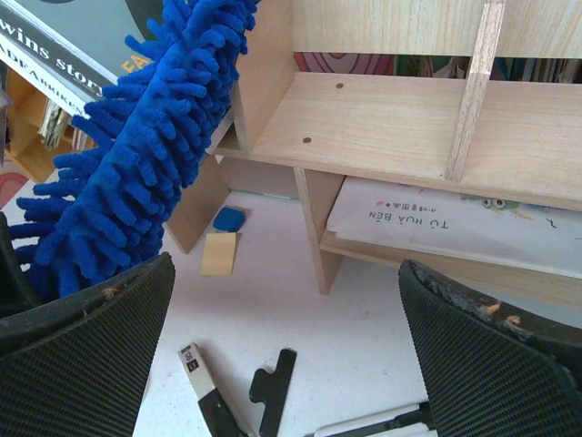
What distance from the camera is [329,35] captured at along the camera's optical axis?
1.200ft

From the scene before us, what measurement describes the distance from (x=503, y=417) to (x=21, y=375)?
0.099 m

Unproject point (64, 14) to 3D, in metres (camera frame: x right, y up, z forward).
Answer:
(-0.171, 0.157, 0.270)

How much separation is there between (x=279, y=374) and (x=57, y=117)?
0.540 meters

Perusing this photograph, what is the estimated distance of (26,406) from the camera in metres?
0.069

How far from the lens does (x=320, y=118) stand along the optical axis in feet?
1.167

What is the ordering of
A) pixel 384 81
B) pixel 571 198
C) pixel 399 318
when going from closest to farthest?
pixel 571 198 < pixel 384 81 < pixel 399 318

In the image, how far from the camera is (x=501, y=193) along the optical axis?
26.4 cm

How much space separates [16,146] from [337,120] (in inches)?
28.55

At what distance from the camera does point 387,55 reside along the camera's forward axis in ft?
2.208

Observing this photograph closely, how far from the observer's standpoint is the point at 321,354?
1.494 feet

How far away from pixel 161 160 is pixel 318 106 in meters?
0.221

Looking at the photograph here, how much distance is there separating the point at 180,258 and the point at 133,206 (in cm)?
42.7

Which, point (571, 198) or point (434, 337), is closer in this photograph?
point (434, 337)

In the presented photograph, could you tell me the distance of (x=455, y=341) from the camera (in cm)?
10.1

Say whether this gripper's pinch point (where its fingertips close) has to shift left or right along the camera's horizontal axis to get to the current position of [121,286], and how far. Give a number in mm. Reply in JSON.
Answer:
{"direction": "left", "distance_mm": 49}

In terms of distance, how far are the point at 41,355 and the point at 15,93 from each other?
73.9cm

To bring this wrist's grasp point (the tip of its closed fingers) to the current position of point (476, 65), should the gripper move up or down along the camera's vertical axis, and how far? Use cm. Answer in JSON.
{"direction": "up", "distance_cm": 11.0}

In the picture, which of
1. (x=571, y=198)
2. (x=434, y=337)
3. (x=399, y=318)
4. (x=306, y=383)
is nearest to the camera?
(x=434, y=337)

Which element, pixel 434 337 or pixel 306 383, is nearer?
pixel 434 337

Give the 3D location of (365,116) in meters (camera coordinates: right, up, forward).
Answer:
(0.072, 0.101, 0.345)

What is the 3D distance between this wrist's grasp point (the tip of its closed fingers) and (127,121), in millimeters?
125

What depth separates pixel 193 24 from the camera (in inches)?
8.49

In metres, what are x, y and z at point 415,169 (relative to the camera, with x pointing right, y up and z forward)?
(0.101, 0.042, 0.289)

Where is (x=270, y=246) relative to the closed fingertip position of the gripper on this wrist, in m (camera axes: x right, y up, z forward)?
(-0.030, -0.021, 0.432)

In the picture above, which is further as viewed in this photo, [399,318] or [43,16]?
[399,318]

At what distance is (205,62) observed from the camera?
0.209m
